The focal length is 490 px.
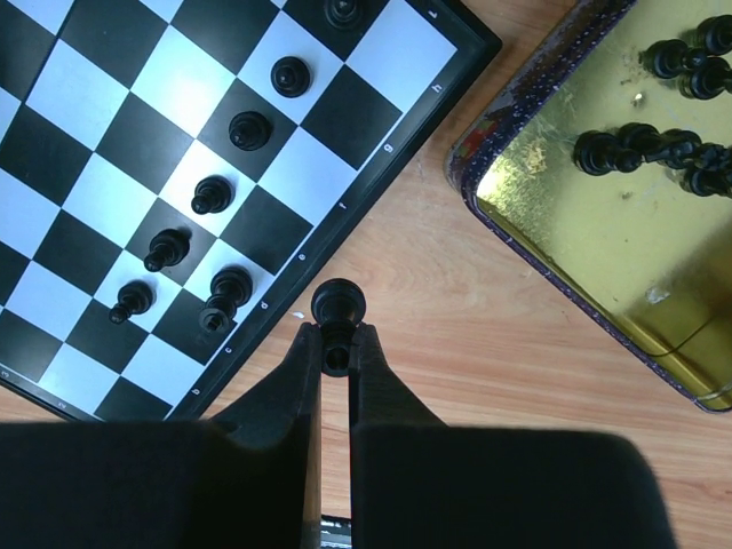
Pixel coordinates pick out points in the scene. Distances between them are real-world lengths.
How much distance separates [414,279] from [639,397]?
0.509 feet

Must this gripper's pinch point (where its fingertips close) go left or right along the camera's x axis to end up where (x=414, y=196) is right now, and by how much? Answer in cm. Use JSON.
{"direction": "right", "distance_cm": 3.0}

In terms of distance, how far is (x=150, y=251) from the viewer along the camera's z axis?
21.9cm

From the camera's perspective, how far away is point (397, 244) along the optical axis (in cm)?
24.7

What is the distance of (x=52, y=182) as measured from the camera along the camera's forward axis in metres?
0.21

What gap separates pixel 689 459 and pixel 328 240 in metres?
0.27

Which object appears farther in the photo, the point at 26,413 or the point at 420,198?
the point at 26,413

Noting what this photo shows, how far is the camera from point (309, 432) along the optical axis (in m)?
0.07

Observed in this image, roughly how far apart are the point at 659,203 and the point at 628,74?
0.209 feet

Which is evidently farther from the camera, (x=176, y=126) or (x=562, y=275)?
(x=562, y=275)

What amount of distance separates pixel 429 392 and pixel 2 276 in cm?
22.4

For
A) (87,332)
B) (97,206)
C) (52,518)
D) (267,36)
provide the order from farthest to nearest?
(87,332)
(97,206)
(267,36)
(52,518)

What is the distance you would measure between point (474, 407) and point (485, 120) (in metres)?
0.16

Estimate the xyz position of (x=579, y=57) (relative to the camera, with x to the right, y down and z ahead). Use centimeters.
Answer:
(7.3, -7.4, 16.7)

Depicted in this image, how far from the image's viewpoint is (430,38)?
197 millimetres

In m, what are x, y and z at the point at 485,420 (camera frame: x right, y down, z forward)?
(0.070, 0.086, 0.289)

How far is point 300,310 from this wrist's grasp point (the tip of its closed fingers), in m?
0.11

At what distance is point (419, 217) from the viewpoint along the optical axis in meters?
0.24

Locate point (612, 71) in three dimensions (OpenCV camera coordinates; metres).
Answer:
(0.109, -0.089, 0.215)

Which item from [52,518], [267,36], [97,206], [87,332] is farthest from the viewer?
[87,332]

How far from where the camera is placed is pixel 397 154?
214 mm

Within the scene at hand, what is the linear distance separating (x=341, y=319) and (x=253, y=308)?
10.1 cm

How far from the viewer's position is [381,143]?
0.21 m

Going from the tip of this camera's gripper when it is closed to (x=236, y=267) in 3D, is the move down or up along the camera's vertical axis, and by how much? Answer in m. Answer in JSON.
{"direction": "up", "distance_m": 0.022}

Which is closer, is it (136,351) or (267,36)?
(267,36)

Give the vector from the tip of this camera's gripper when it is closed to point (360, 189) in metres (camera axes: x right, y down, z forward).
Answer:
(0.005, -0.057, 0.070)

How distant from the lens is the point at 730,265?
252mm
